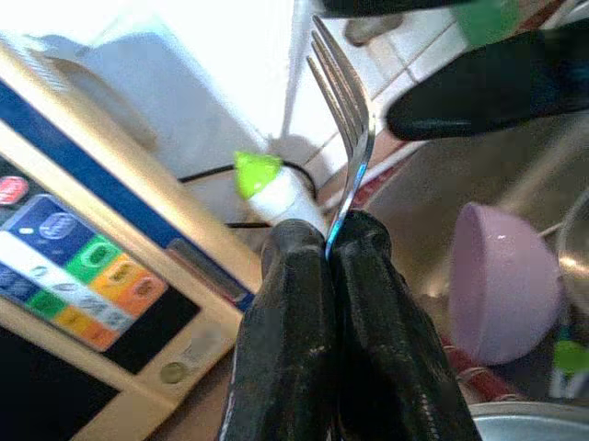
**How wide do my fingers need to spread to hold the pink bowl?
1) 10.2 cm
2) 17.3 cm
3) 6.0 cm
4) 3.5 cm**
1

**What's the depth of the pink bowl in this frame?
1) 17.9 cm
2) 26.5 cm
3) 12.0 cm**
2

